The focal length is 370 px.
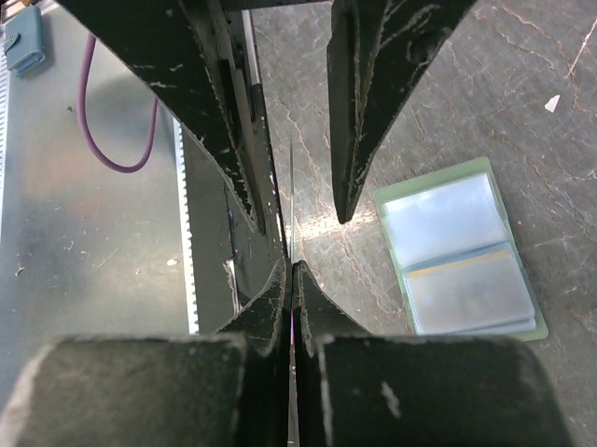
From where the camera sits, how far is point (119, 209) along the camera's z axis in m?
0.486

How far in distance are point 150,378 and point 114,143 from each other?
0.556 metres

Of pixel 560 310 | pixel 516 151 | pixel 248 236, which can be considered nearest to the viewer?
pixel 560 310

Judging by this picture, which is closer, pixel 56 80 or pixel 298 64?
pixel 298 64

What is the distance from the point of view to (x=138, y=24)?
0.066 metres

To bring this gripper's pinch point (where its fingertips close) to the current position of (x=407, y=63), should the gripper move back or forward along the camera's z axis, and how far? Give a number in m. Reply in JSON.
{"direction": "back", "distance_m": 0.066}

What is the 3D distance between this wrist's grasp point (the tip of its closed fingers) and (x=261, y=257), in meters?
0.252

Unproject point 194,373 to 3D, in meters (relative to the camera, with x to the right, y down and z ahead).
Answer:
(-0.009, 0.013, 0.032)

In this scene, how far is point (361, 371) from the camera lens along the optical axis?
0.105 ft

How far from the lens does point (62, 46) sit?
604mm

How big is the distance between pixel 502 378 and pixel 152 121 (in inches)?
20.67

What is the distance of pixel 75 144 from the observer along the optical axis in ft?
1.787

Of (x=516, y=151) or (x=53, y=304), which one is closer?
(x=516, y=151)

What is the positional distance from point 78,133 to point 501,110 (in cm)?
56.1

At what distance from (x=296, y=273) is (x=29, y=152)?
64.0 cm

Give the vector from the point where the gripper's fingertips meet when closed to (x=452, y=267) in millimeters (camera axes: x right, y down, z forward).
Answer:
(138, 20, 169)

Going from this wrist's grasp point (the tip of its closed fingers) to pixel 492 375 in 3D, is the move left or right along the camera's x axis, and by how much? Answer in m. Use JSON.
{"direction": "right", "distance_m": 0.019}

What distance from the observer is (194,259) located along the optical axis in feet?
1.399

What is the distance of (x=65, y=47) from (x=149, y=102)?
0.240 m

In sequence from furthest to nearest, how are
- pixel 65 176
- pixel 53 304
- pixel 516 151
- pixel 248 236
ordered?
pixel 65 176
pixel 53 304
pixel 248 236
pixel 516 151

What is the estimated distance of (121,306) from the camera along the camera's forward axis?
0.453m

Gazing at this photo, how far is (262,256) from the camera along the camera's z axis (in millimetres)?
398

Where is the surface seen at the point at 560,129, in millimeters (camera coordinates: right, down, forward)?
(232, -84, 319)

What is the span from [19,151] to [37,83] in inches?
4.75

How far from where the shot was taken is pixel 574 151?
12.27 inches

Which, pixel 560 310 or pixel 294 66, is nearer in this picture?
pixel 560 310

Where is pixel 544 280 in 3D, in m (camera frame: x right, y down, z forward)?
(0.206, 0.047, 0.302)
